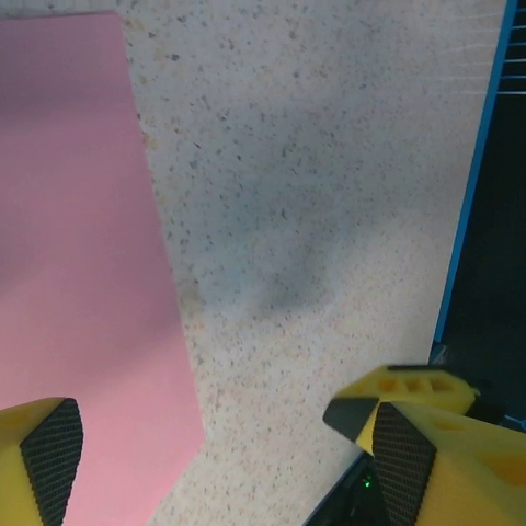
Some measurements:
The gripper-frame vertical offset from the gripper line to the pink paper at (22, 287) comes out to 7 mm up.
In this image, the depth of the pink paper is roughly 130 mm.
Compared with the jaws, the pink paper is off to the left.
